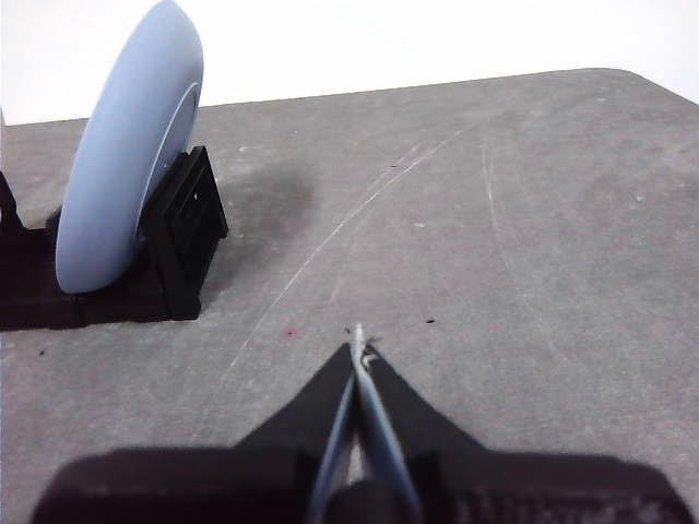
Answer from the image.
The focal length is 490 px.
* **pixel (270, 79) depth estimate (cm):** 73
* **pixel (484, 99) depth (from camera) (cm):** 66
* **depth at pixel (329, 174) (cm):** 51
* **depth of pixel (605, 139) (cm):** 52
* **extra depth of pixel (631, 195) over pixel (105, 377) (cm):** 13
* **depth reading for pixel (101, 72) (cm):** 71
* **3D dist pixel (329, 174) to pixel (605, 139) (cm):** 29
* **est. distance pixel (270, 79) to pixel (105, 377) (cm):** 55
